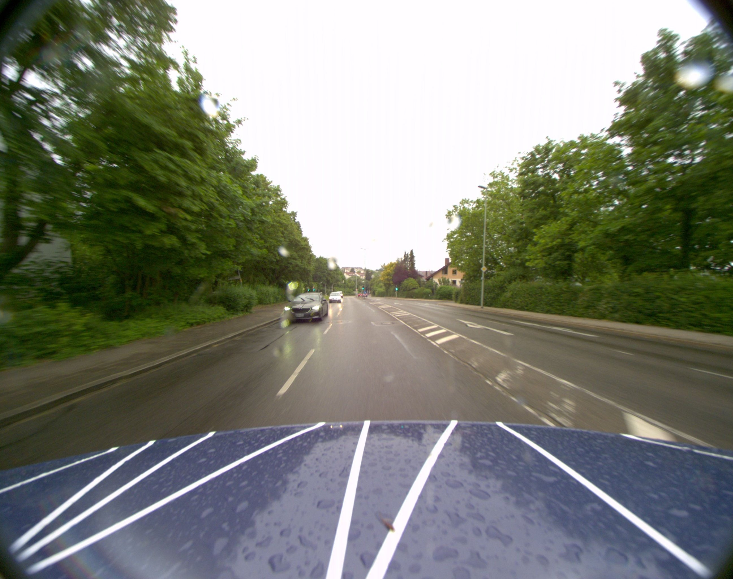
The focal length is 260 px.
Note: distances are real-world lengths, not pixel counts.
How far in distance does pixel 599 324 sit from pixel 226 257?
17935 mm

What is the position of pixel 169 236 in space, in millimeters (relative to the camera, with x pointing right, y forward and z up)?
(-6178, 8164, 1650)

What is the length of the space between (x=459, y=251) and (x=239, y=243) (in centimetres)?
2018

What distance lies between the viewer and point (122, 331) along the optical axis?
809 cm

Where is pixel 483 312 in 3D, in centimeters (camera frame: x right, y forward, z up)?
(921, 2014, -180)

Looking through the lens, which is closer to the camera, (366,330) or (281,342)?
(281,342)

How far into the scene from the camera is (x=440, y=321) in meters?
13.7

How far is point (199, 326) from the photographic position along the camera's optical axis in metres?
11.0

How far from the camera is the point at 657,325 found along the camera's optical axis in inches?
408

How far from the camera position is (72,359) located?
587 centimetres

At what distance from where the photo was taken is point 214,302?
14.3m

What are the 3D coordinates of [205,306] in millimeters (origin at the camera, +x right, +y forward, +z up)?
(-8634, 13862, -894)

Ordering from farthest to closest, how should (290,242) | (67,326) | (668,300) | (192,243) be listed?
(290,242), (668,300), (192,243), (67,326)

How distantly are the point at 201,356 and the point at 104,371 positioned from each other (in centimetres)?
190

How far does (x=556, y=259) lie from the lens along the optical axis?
15.3 metres

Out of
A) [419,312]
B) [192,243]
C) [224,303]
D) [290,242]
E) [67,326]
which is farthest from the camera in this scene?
[290,242]

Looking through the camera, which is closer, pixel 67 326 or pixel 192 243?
pixel 67 326

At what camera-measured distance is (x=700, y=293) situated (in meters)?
8.89

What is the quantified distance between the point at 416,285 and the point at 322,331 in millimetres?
47799

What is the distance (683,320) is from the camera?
9305mm

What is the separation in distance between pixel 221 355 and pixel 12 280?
635cm

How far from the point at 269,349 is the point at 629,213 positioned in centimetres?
1616

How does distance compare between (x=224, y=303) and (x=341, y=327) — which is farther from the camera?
(x=224, y=303)
